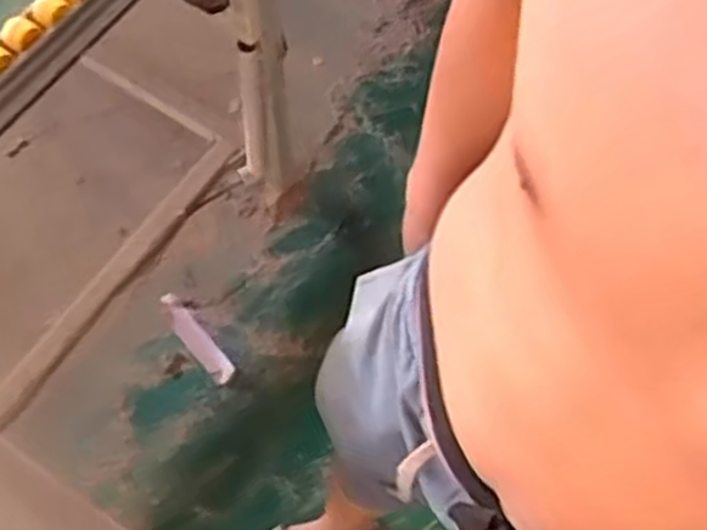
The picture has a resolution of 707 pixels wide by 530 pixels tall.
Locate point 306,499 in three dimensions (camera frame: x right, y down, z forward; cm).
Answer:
(-8.1, 40.2, 150.3)

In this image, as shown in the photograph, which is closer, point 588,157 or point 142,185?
point 588,157

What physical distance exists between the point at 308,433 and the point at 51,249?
2.044ft

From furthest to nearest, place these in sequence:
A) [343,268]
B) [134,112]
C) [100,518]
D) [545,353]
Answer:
[134,112] → [343,268] → [100,518] → [545,353]

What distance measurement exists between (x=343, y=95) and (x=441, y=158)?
51.30 inches

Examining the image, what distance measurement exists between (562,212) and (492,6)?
22.6 cm

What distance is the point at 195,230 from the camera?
1.705 metres

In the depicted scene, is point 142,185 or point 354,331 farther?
point 142,185

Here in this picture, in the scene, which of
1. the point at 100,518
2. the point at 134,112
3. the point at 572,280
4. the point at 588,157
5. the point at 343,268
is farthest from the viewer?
the point at 134,112

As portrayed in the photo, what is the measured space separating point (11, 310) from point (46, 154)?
13.16 inches

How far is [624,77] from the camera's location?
0.290m

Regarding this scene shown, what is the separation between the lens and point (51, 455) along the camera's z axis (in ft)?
4.814

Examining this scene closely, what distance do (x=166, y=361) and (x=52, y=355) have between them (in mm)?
222

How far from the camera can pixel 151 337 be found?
1648mm

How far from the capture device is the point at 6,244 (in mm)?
1676

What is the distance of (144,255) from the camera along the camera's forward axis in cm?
153.8

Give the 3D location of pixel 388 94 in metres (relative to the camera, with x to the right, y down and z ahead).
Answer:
(0.076, -0.370, 1.900)

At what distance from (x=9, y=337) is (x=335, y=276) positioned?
613 mm

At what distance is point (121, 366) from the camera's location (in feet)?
5.149

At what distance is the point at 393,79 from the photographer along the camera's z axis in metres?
1.915

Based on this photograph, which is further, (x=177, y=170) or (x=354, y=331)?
(x=177, y=170)

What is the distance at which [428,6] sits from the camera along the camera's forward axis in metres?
2.029

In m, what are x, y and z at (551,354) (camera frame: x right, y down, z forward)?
(0.090, 0.040, 0.399)
